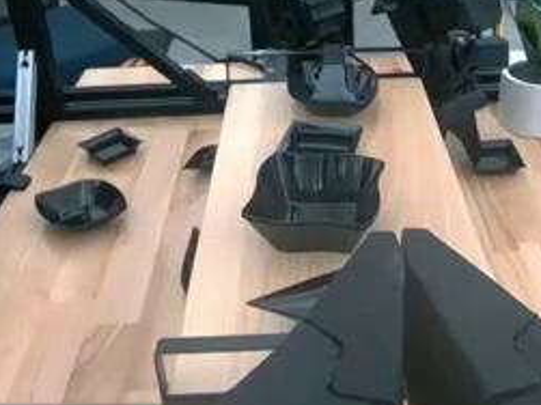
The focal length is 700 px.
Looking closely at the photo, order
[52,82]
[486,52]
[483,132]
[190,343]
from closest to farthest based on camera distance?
1. [190,343]
2. [486,52]
3. [483,132]
4. [52,82]

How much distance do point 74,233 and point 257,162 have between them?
0.920 ft

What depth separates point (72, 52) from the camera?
4.094 ft

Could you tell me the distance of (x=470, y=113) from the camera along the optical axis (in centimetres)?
74.6

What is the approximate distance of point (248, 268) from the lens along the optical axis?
47.0cm

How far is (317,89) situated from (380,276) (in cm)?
56.8

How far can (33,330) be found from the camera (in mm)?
654

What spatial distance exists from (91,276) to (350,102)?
1.007ft

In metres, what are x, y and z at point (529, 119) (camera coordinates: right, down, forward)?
(0.335, -0.107, 0.870)

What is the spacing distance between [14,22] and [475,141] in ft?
1.98

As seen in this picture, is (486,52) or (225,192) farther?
(486,52)

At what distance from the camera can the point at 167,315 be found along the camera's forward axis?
65.6 cm

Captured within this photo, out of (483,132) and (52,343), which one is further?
(483,132)

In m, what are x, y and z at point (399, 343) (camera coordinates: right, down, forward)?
(0.013, 0.014, 0.071)

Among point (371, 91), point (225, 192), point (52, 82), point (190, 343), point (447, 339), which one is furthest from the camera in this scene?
point (52, 82)

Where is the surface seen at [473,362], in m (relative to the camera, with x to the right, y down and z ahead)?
(0.020, 0.016, 0.068)

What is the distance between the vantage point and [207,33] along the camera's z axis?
2.76 meters

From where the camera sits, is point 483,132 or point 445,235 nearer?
point 445,235

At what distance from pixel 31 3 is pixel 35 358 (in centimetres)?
49.0

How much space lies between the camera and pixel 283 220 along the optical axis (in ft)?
1.50

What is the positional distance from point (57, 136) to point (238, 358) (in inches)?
25.21

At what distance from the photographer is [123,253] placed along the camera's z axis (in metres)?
0.74

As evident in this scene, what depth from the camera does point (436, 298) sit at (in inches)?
3.22
